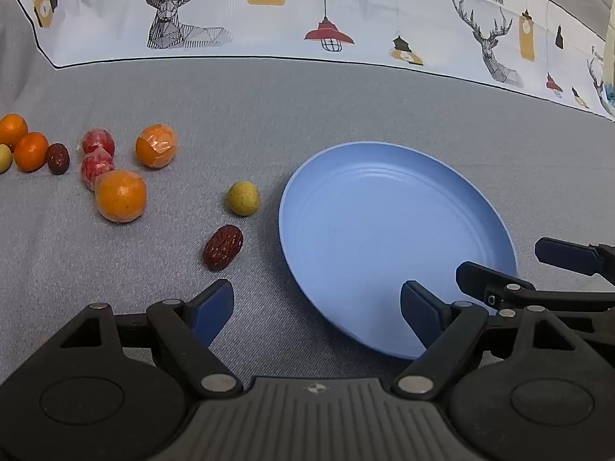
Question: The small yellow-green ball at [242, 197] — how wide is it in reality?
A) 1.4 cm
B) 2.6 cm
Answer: B

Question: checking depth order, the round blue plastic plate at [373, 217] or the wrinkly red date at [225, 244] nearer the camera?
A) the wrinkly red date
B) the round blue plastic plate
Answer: A

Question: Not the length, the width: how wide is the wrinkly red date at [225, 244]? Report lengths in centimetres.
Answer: 2.1 cm

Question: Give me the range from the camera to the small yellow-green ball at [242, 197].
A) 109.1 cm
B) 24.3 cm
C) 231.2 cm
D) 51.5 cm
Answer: B

